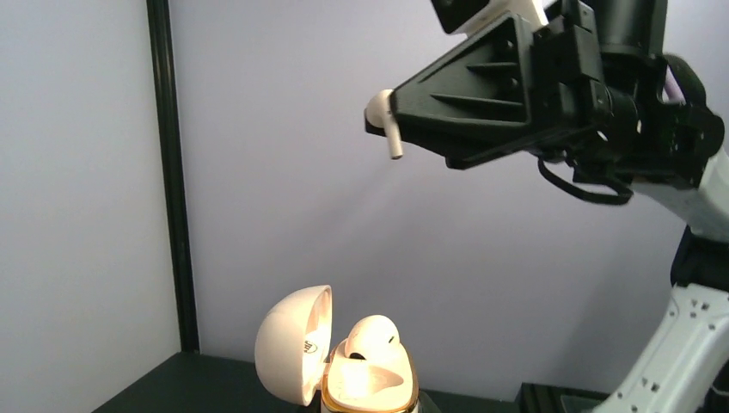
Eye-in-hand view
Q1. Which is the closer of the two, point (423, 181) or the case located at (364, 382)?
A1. The case located at (364, 382), I think.

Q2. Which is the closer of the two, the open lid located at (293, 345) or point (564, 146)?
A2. The open lid located at (293, 345), I think.

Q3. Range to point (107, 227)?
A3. About 68 centimetres from the camera.

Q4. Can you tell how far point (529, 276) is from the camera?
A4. Around 67 centimetres.

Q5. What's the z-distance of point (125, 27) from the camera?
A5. About 71 centimetres from the camera.

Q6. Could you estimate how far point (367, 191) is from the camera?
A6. The camera is 72 centimetres from point (367, 191).

